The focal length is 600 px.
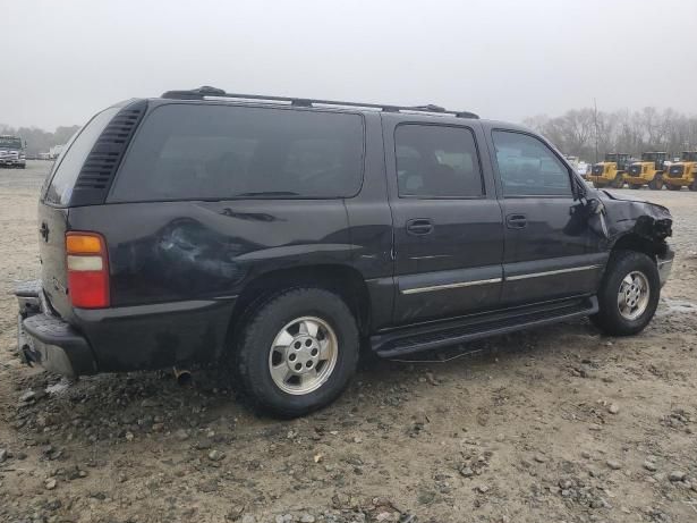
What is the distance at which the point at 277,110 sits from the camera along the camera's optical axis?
3.52 meters

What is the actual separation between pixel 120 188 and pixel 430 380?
2418mm

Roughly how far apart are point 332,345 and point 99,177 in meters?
1.61

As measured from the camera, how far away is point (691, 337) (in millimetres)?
5208

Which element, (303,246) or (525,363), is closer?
(303,246)

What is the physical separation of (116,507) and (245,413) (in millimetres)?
1036

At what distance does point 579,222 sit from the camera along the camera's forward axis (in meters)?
4.76

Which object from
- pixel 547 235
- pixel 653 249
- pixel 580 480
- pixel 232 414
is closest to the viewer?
pixel 580 480

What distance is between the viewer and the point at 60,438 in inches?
130

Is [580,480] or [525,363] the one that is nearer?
[580,480]

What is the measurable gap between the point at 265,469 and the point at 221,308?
0.86 metres

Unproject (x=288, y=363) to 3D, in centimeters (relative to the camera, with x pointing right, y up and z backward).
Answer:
(-35, -59, -346)

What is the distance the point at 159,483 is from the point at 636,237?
4.37 meters

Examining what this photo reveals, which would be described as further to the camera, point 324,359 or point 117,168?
point 324,359

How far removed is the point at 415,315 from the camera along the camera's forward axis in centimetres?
394

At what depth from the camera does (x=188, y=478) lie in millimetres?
2937

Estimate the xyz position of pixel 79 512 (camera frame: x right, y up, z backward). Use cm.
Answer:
(-119, -111, -265)

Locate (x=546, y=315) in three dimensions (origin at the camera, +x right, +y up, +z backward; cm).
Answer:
(155, -42, -467)

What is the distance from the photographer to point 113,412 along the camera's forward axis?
11.8 feet

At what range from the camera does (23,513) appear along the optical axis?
2630 millimetres

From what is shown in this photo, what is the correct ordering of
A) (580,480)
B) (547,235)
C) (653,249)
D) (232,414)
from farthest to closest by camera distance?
(653,249) → (547,235) → (232,414) → (580,480)

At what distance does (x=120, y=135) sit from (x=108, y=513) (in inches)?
71.4

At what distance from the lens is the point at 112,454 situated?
3.14m
